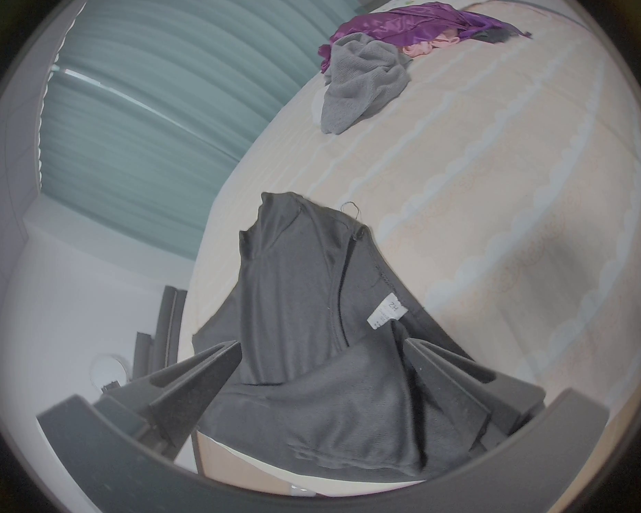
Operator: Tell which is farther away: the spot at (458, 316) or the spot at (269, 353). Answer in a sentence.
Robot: Out of the spot at (458, 316) and the spot at (269, 353), the one further from the camera is the spot at (269, 353).
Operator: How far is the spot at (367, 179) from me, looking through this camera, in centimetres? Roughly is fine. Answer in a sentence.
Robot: Relative to the camera, the spot at (367, 179) sits at a depth of 20 centimetres.
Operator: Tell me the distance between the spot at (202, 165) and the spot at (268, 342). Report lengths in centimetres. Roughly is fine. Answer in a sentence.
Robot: Measured point to point, the spot at (202, 165) and the spot at (268, 342) are 173 centimetres apart.
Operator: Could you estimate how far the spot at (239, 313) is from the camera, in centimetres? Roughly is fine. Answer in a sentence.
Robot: The camera is separated from the spot at (239, 313) by 28 centimetres.
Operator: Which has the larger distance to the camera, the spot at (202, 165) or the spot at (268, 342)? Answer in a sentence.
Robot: From the camera's viewpoint, the farther of the spot at (202, 165) and the spot at (268, 342) is the spot at (202, 165).
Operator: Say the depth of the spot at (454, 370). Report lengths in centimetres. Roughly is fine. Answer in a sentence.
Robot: The spot at (454, 370) appears at a camera distance of 5 centimetres.
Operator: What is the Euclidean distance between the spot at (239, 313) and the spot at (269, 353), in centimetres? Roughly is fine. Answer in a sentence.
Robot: The spot at (239, 313) and the spot at (269, 353) are 10 centimetres apart.
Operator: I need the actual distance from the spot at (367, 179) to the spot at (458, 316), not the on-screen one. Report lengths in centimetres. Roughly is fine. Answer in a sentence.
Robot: The vector from the spot at (367, 179) to the spot at (458, 316) has a length of 17 centimetres.
